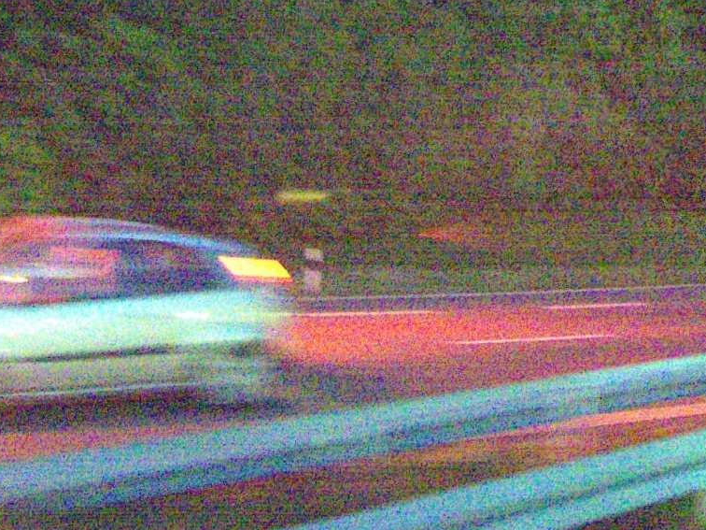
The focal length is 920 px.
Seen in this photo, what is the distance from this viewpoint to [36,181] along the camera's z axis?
23.0 metres

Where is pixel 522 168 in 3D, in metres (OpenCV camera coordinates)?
(5.34, -3.04, 31.50)

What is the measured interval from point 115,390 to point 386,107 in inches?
869

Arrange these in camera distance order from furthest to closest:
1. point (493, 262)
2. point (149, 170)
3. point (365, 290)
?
point (493, 262) > point (149, 170) > point (365, 290)

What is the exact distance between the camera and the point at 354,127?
2712 cm

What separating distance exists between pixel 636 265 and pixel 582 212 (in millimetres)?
2926

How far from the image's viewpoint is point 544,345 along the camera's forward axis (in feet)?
42.8

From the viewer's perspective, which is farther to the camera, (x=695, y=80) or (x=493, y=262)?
(x=695, y=80)

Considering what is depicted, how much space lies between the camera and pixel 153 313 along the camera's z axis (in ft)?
22.8

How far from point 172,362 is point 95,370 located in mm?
637

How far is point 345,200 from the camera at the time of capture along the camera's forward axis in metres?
27.3

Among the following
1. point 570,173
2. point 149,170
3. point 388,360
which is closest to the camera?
point 388,360

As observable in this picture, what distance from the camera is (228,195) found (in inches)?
1019

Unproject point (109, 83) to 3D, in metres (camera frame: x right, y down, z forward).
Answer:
(-6.41, -4.61, 23.55)

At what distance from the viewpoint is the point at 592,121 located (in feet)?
116

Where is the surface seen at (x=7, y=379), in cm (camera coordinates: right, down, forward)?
(-247, 80, 630)

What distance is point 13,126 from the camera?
22314mm

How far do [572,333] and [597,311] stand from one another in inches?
171

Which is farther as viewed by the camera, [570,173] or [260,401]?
[570,173]

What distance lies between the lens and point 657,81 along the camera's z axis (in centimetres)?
4300

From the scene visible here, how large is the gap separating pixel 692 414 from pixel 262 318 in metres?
4.04

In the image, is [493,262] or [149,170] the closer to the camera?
[149,170]

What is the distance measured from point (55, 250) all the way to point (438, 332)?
324 inches
